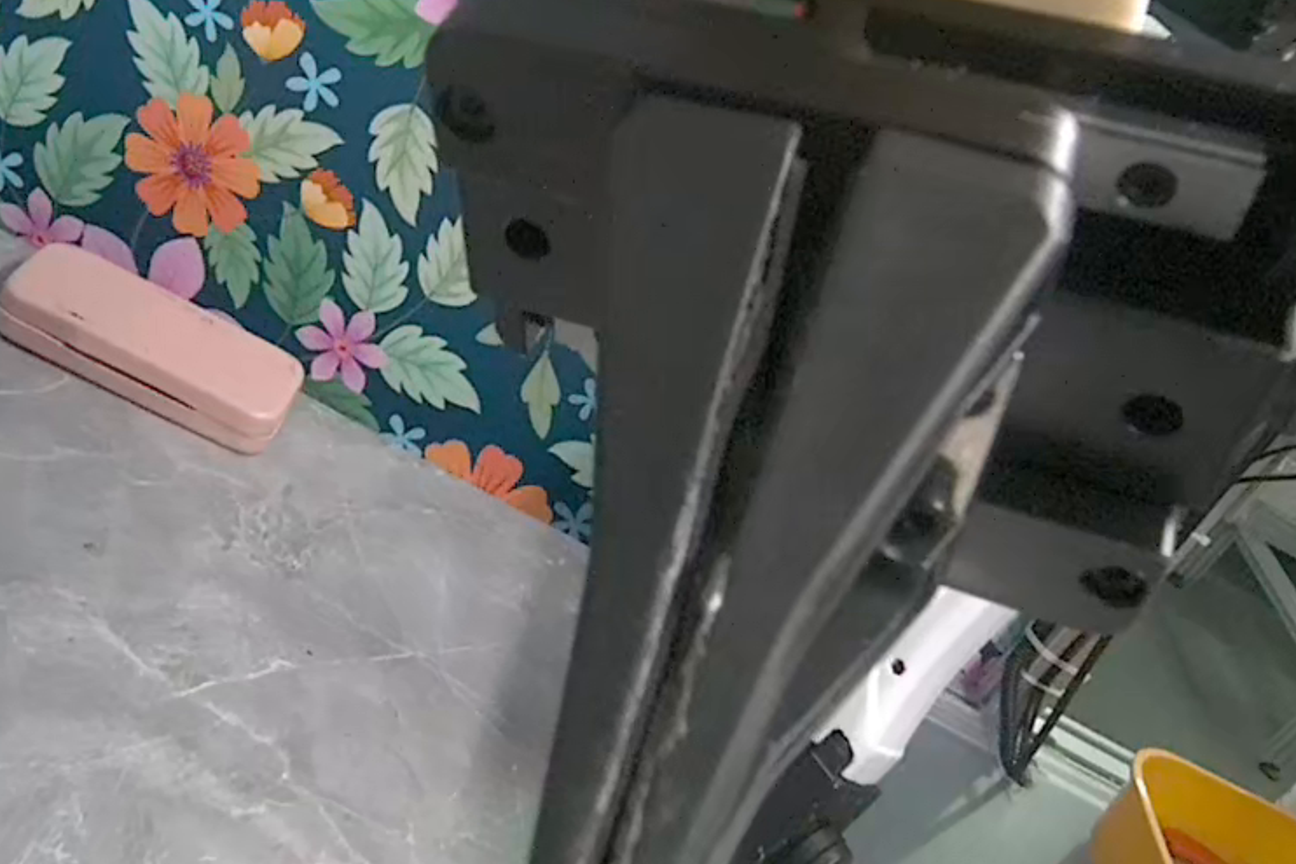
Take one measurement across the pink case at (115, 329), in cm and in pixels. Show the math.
True size ≈ 16.9 cm
Edges: (3, 275), (289, 413)
Size in the image = √((289 − 3)² + (413 − 275)²) = 318 px
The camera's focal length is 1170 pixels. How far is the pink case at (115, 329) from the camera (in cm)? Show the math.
Depth = focal length × true size ÷ size in the image = 1170 × 16.9 ÷ 318 = 62.2 cm
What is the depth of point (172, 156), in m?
0.76
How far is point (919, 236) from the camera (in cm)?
11.3
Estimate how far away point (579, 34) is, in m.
0.13
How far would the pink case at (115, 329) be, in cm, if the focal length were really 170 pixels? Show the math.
Depth = focal length × true size ÷ size in the image = 170 × 16.9 ÷ 318 = 9.0 cm
